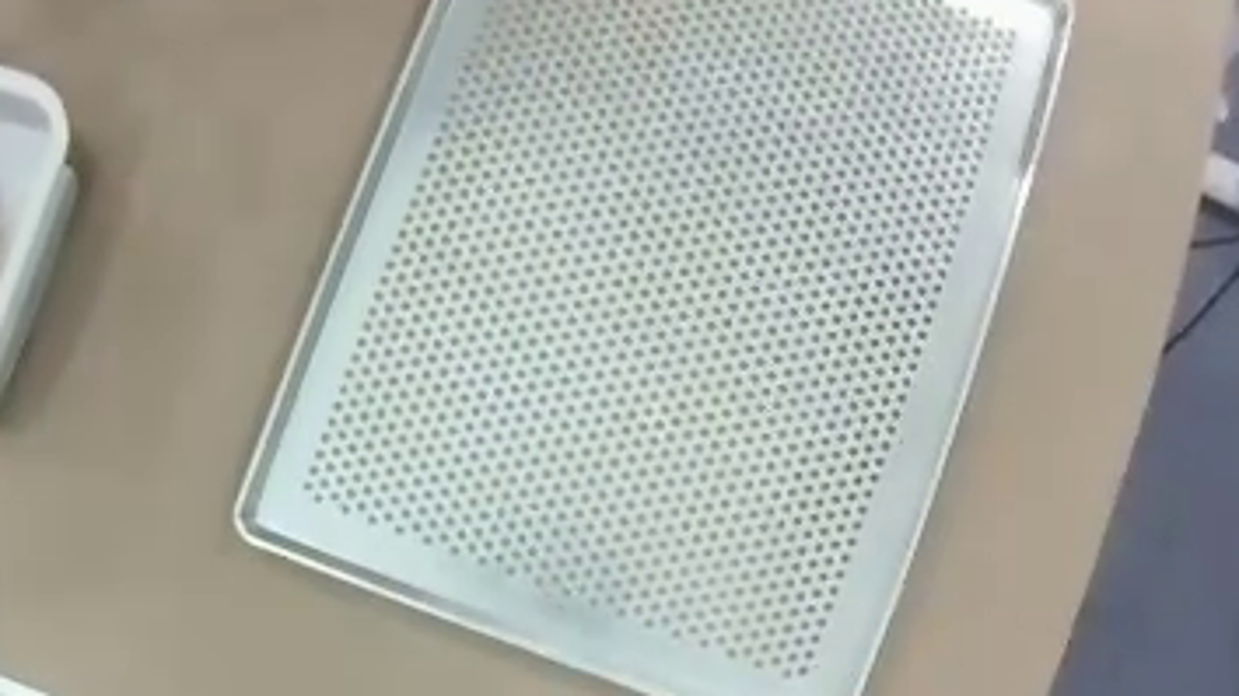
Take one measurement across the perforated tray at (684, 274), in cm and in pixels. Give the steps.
Physical size ~ 31.1 cm
Opposite edges: (369, 154), (971, 381)
Size in pixels = sqrt((971 - 369)**2 + (381 - 154)**2) = 643 px
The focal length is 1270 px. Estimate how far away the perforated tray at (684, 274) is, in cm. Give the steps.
Depth = focal length * physical size / size in pixels = 1270 * 31.1 / 643 = 61.4 cm
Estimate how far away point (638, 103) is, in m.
0.596
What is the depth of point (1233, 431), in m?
1.418
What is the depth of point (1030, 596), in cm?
57.6
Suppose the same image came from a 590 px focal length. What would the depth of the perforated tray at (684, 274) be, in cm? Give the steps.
Depth = focal length * physical size / size in pixels = 590 * 31.1 / 643 = 28.5 cm
